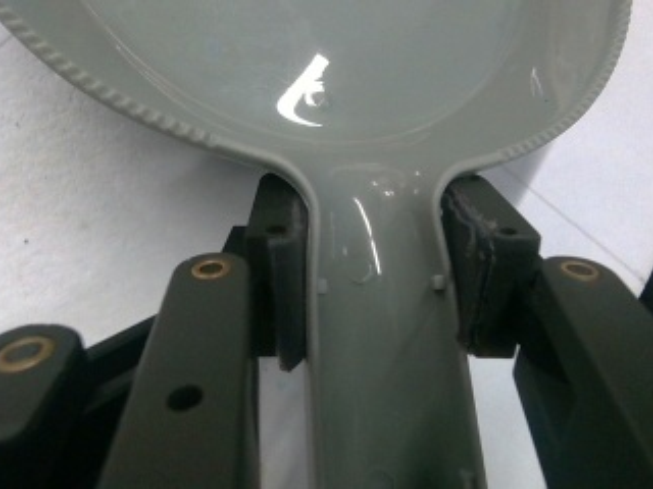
1. I'd like the distance from the camera to point column 121, row 164. Use a full sentence.
The estimated depth of point column 121, row 164 from the camera is 4.9 inches.
2. How much distance separates the camera from the grey dustpan handle at column 382, row 337? Use a full sentence.
The grey dustpan handle at column 382, row 337 lies at roughly 3.1 inches from the camera.
3. I'm trying to figure out how much farther back point column 15, row 168 is than point column 380, row 447. Any idea? Use a full sentence.
Along the optical axis, point column 15, row 168 is offset behind point column 380, row 447 by 1.8 inches.
4. am i right that point column 378, row 257 is further from camera than point column 129, row 292
no
5. Determine whether point column 635, row 314 is positioned at a distance of less than 1.7 inches from the camera.
no
6. Estimate the distance from the camera to point column 29, row 278. Use a full sentence.
Point column 29, row 278 has a depth from the camera of 4.5 inches.
